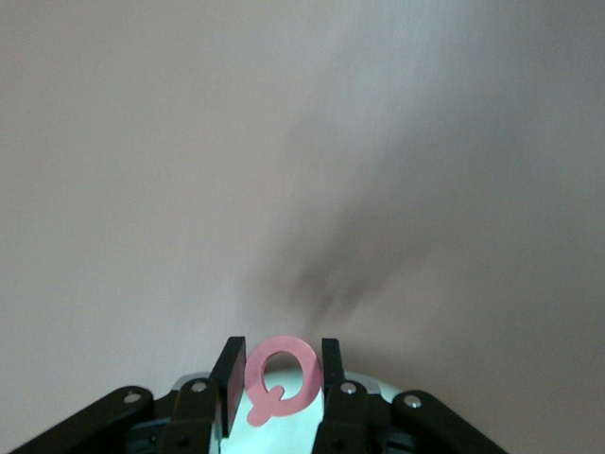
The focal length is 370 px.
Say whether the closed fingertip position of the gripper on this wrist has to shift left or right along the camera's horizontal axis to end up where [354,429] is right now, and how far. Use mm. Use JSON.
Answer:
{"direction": "right", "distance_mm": 22}

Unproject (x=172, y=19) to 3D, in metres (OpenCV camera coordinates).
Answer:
(-0.081, -0.130, 0.223)

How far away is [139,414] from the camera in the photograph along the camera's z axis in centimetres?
10.4

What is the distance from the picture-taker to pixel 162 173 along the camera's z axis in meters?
0.222

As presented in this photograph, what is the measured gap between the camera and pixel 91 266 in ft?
0.733

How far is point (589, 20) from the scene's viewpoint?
0.212 metres

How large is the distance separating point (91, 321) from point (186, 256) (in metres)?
0.072

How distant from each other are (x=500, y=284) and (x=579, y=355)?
6.1 cm

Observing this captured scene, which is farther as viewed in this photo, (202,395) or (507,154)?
(507,154)

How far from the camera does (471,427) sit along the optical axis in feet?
0.322

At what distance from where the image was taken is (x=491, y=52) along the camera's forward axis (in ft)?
0.704

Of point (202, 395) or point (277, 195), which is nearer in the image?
point (202, 395)

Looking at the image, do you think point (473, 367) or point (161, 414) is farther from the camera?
point (473, 367)

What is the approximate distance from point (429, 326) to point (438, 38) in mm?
171

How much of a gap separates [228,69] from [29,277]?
0.178m

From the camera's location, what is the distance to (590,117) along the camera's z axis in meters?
0.212

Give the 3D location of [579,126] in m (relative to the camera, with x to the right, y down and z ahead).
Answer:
(0.160, -0.061, 0.212)

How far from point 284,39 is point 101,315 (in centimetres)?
20.1

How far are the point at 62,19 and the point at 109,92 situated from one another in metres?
0.054

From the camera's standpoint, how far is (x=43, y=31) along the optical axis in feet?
0.741

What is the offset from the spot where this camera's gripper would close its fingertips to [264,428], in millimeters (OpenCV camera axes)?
(-14, 52, 46)

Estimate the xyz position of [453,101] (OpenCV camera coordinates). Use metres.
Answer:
(0.087, -0.077, 0.215)

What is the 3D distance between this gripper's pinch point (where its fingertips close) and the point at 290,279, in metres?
0.064

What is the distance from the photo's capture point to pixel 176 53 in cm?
22.2

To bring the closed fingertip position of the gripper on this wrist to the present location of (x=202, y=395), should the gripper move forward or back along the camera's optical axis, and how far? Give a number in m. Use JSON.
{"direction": "back", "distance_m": 0.052}
